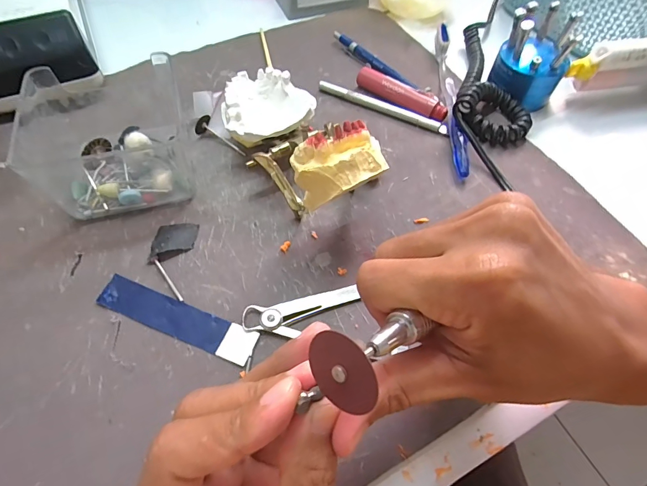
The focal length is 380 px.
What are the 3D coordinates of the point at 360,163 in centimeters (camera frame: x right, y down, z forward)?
(2.0, -4.3, 20.6)

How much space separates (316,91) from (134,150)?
165mm

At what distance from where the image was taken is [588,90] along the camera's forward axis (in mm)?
350

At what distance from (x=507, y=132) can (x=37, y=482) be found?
38.0 cm

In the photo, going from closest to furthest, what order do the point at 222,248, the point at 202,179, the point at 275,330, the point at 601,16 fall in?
the point at 275,330, the point at 222,248, the point at 202,179, the point at 601,16

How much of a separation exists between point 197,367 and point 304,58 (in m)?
0.30

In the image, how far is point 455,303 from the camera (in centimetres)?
12.8

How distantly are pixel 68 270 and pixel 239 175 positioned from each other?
132 mm

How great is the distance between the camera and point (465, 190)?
29.4 cm

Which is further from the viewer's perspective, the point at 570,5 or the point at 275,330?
the point at 570,5

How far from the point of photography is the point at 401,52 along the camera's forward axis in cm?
38.8

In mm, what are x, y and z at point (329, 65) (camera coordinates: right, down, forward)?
(6, -173, 372)

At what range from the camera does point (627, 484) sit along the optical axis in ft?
2.70

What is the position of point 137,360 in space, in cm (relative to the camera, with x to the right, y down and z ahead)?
(-10.7, 6.8, 22.0)

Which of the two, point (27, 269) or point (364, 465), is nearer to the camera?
point (364, 465)

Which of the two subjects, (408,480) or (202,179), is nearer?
(408,480)

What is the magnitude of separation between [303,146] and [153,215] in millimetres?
131

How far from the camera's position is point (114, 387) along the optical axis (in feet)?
0.69

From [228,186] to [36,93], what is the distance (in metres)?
0.14

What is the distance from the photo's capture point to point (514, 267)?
0.12 metres

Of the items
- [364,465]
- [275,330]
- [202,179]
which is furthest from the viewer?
[202,179]

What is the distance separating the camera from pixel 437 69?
0.37m

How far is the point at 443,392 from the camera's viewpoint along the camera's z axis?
142 millimetres
